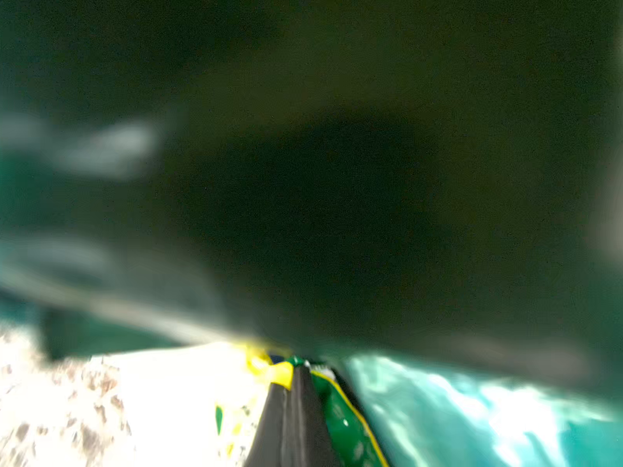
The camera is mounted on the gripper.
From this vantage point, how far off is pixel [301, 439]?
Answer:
Looks like 2.5 in.
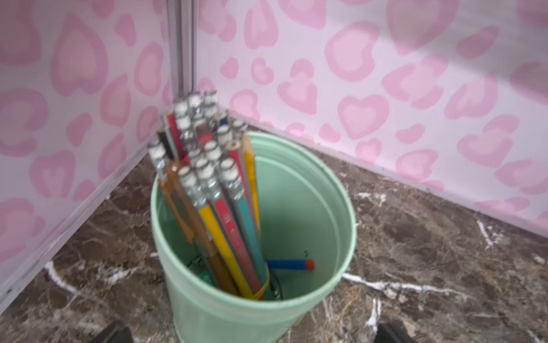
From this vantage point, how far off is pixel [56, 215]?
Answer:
Looks like 10.9 in.
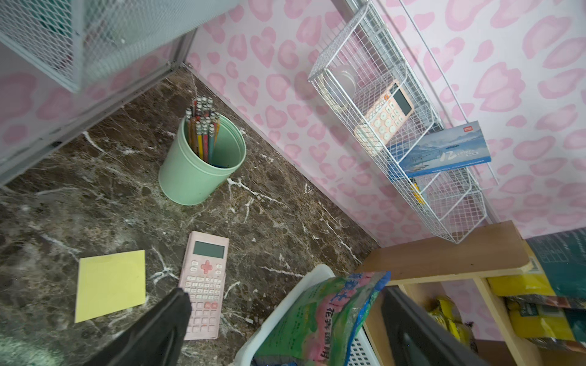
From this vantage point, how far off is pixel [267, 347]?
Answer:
Looks like 12.8 in.
